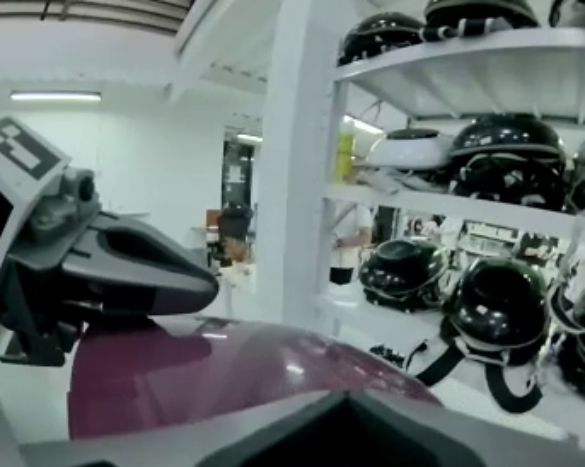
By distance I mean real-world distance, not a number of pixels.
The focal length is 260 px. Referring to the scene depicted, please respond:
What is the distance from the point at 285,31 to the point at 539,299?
50.32 inches

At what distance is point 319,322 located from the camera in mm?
1055

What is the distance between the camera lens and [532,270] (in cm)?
56.6

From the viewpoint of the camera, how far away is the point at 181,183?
4.019 m

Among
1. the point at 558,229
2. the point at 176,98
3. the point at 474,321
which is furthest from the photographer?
the point at 176,98

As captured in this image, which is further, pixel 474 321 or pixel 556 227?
pixel 474 321

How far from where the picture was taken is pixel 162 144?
12.377 ft

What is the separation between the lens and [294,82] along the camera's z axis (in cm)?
85.5

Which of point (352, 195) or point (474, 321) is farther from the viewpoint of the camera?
point (352, 195)

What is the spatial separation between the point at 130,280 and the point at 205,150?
443.8cm

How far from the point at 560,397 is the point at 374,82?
1.129 meters

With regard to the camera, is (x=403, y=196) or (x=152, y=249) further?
(x=403, y=196)

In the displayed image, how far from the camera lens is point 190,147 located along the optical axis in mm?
4000

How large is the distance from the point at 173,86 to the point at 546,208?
4.176 m

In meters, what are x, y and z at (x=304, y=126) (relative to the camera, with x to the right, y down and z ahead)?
(0.033, -0.374, 0.886)

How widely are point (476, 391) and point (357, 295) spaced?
1.891 feet

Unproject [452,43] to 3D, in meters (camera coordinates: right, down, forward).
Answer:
(0.367, -0.491, 0.490)

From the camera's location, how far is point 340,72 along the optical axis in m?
0.812

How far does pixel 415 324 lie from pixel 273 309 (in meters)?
0.560

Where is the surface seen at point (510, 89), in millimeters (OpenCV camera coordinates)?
(674, -501, 600)

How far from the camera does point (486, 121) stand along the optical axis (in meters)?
0.496

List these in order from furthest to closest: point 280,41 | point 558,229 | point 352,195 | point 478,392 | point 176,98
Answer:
point 176,98 → point 280,41 → point 352,195 → point 478,392 → point 558,229

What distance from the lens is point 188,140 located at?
3971 millimetres
